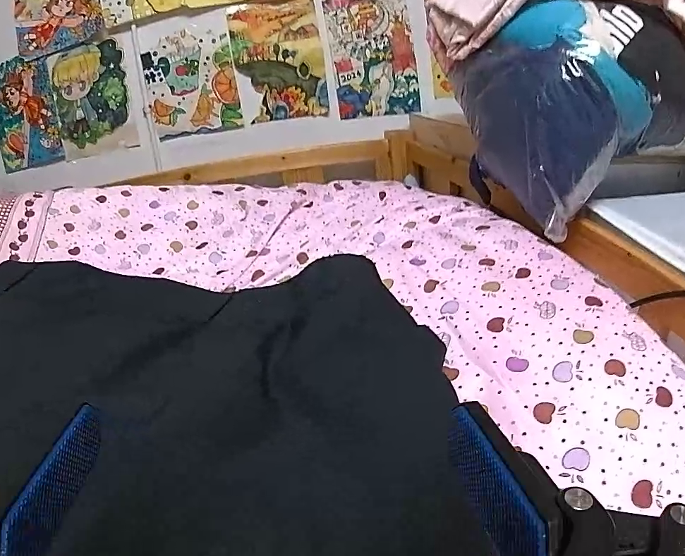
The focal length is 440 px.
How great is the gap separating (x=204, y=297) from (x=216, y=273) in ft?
0.840

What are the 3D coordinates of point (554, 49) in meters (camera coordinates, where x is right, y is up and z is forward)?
(0.274, 0.277, 0.441)

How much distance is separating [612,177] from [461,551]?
1.846 feet

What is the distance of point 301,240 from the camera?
57.7 centimetres

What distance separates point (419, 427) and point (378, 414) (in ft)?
0.068

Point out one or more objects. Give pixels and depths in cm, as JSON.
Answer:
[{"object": "pink apple-print sheet", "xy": [583, 344], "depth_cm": 29.5}]

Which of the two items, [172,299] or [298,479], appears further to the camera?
[172,299]

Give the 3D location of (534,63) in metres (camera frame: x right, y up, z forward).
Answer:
(0.250, 0.264, 0.460)

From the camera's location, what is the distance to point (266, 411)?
20.1 cm

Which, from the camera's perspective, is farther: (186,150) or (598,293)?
(186,150)

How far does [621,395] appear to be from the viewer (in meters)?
0.245

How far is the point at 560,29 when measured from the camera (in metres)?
0.437

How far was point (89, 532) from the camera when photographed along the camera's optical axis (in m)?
0.130

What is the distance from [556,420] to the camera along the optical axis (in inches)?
9.81

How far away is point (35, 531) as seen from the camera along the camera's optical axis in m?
0.059

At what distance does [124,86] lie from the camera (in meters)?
1.022

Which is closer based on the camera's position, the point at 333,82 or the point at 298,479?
the point at 298,479

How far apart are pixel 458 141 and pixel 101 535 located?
3.065 ft
